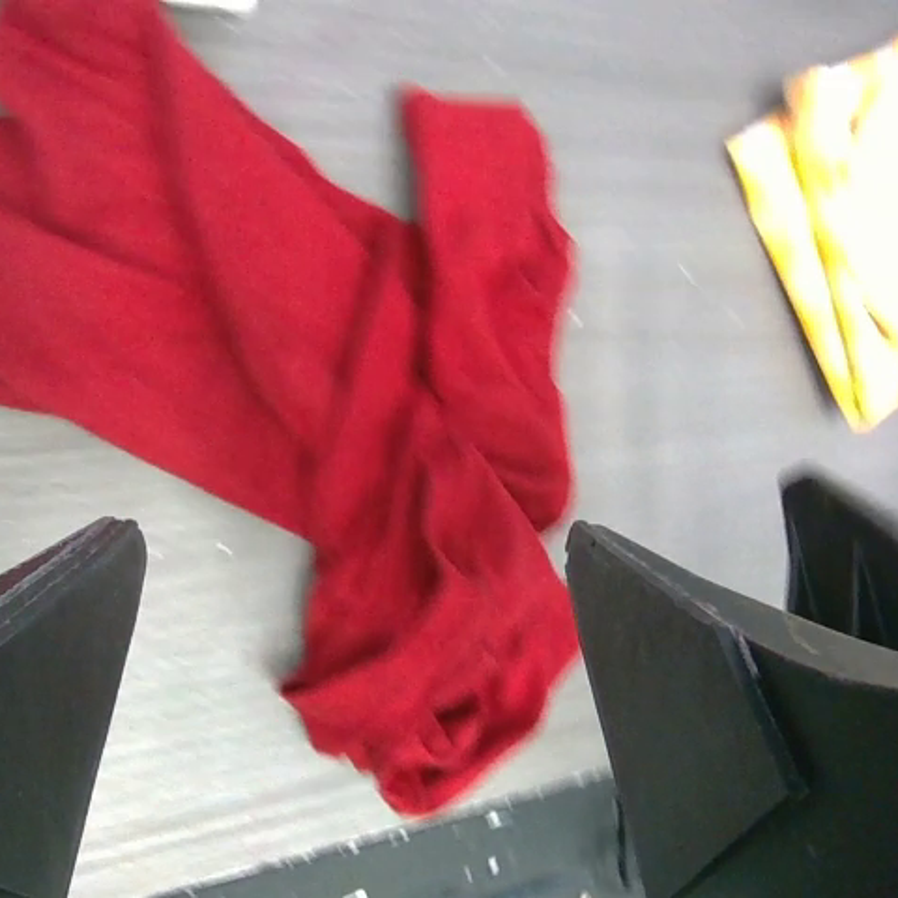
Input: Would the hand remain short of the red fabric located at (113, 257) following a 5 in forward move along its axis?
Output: Yes
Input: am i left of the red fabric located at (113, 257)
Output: No
